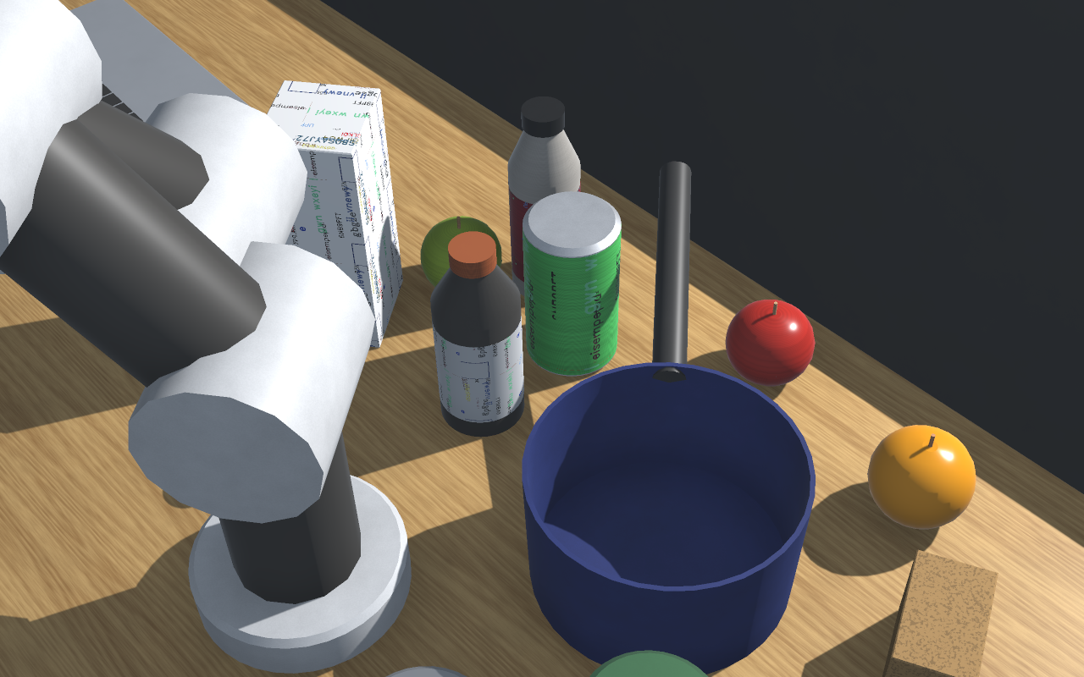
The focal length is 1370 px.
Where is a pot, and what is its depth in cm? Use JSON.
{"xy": [666, 492], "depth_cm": 89.6}
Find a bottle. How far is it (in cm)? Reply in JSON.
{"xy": [478, 339], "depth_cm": 87.0}
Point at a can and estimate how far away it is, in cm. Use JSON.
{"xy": [572, 282], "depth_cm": 90.5}
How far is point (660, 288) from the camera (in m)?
0.890
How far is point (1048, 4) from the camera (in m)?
0.970
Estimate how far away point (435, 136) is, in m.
1.176
